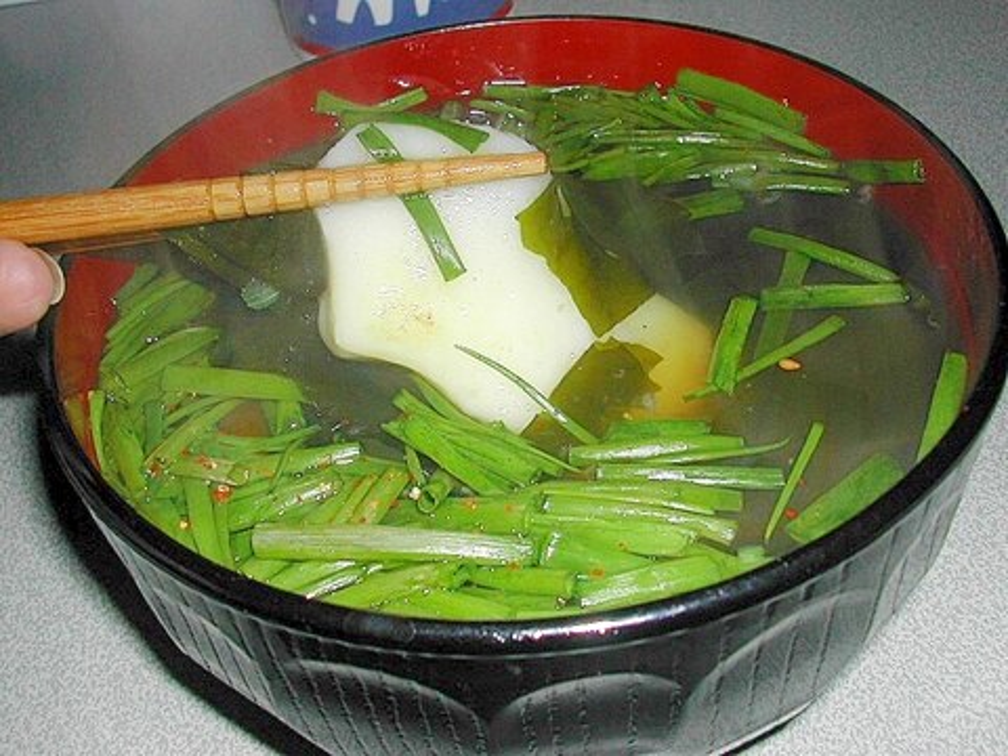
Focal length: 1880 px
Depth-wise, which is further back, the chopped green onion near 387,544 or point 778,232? That's point 778,232.
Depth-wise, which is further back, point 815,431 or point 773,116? That's point 773,116.
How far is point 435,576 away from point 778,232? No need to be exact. approx 10 cm
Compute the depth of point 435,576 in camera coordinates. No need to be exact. Its depth is about 27 cm.
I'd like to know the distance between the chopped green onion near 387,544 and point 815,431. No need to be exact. It comes to 7 cm.
